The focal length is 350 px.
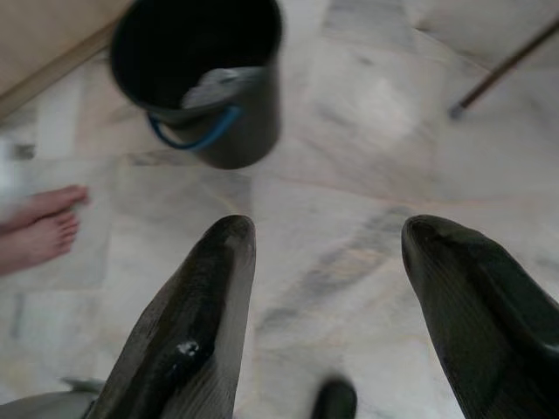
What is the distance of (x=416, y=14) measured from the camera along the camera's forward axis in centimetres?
85.7

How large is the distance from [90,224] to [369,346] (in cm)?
66.2

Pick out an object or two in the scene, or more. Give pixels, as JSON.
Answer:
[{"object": "bin", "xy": [204, 82]}]

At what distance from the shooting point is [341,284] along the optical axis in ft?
2.302

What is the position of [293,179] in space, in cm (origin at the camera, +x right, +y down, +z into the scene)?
(3.8, -5.6, 78.1)

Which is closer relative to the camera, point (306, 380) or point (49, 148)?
point (306, 380)

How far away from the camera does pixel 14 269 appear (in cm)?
79.1

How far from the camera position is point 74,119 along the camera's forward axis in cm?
88.3

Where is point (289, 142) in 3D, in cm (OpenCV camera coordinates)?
(3.0, -14.1, 80.8)

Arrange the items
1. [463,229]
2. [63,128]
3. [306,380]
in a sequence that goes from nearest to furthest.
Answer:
[463,229], [306,380], [63,128]

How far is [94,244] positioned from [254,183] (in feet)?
1.279

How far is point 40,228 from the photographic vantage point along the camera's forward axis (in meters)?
0.792

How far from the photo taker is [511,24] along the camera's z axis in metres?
0.846

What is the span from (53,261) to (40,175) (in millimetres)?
219

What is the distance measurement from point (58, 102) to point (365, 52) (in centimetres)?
77.6

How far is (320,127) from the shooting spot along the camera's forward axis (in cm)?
80.9

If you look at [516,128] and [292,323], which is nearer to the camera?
[292,323]

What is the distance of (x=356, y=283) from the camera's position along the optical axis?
0.699 m
